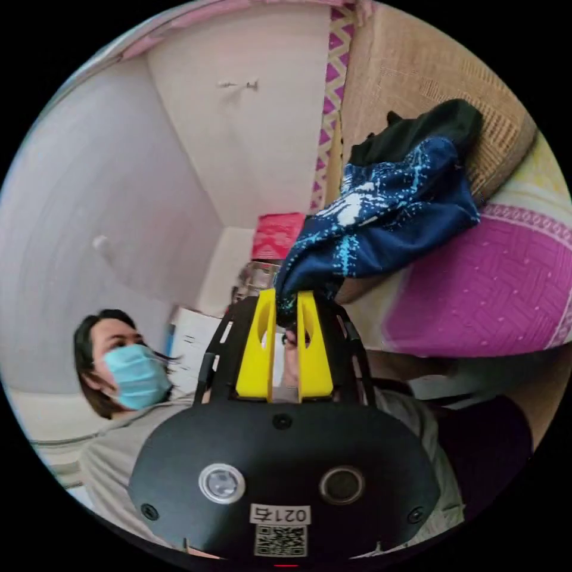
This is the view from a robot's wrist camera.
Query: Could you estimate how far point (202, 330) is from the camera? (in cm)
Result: 265.9
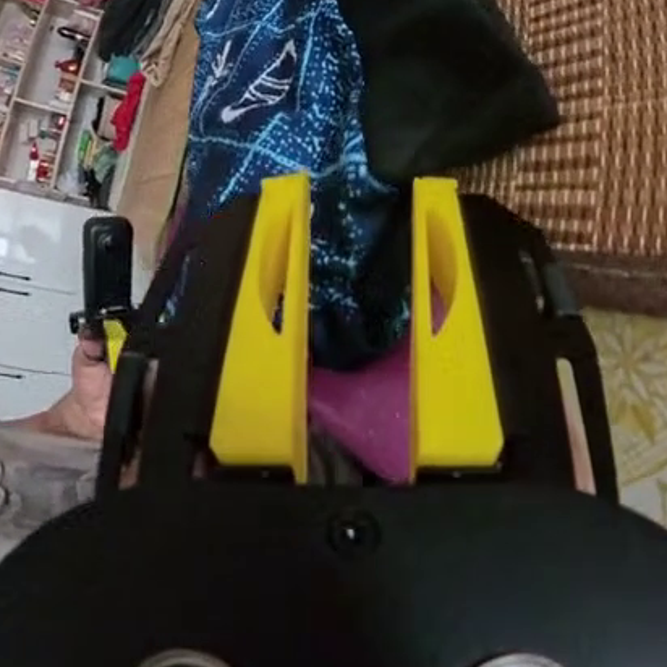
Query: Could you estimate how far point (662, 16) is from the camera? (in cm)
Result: 10.4
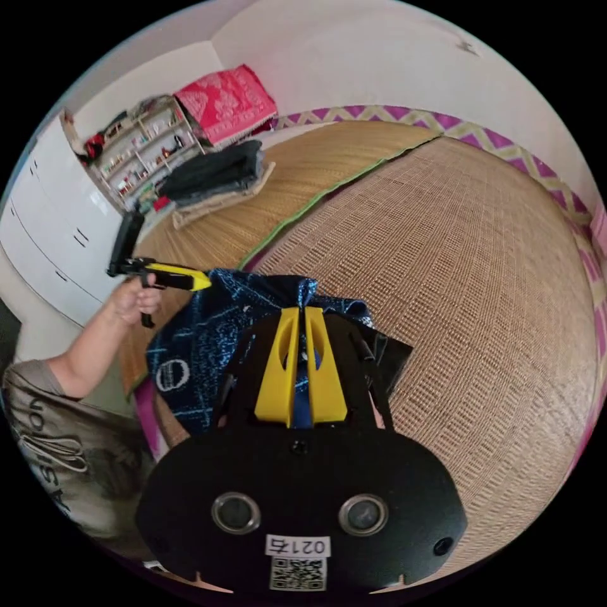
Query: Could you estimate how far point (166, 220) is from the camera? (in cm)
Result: 78.2
